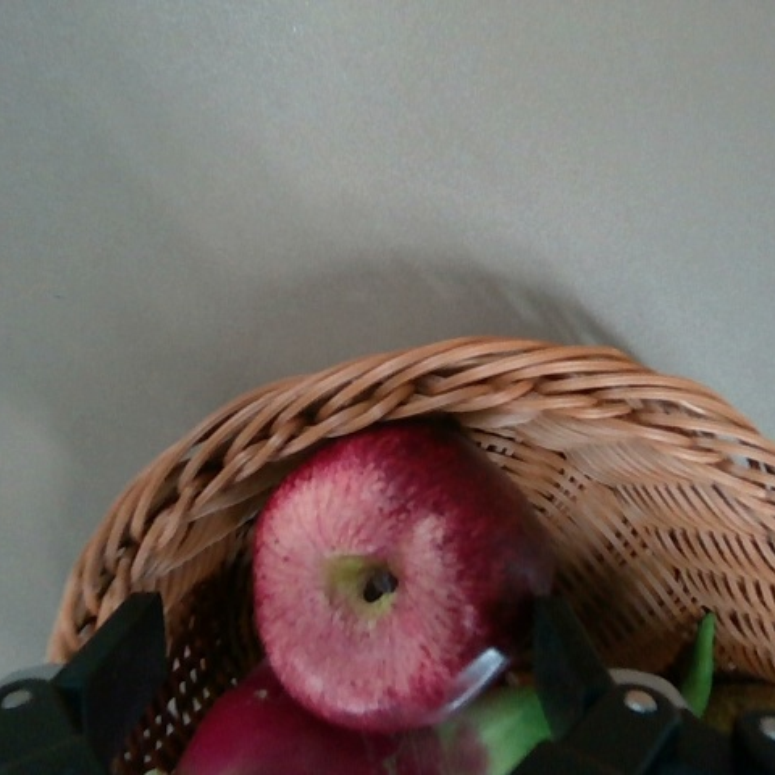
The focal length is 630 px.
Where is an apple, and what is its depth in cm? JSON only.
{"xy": [402, 557], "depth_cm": 13.6}
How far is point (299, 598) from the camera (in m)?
0.14
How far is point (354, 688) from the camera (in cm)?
13.8
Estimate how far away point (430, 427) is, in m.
0.15
